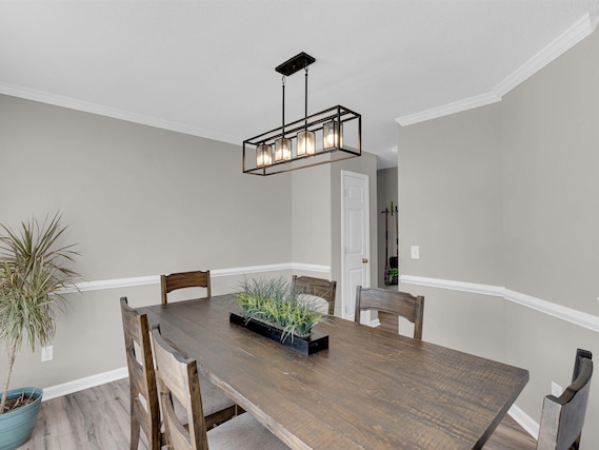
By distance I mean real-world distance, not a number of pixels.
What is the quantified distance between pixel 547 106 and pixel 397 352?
184 centimetres

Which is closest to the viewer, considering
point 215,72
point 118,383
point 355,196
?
point 215,72

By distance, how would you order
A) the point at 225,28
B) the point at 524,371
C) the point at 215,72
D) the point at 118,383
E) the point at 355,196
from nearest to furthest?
the point at 524,371, the point at 225,28, the point at 215,72, the point at 118,383, the point at 355,196

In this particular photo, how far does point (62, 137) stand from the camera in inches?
102

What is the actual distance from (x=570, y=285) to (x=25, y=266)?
348 cm

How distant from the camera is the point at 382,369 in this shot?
1.25 metres

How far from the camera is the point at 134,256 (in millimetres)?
2949

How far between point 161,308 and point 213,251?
1.40m

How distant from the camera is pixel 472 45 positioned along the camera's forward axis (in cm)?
192

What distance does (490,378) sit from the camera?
117 cm

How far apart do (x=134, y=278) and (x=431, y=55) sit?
9.97 feet

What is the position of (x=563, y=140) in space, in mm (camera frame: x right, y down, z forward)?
(1557, -498, 1902)

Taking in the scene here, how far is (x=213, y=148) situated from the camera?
140 inches

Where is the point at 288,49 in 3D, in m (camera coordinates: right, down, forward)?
(-0.07, -1.07, 1.89)

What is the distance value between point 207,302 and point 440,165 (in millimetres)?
2335

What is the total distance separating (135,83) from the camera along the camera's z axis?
7.60ft

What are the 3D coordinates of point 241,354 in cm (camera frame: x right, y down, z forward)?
(-26, 57, 138)

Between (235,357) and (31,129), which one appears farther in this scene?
(31,129)

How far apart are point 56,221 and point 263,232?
85.1 inches

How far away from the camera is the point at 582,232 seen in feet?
5.76

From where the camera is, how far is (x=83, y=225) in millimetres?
2670

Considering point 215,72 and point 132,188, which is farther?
point 132,188
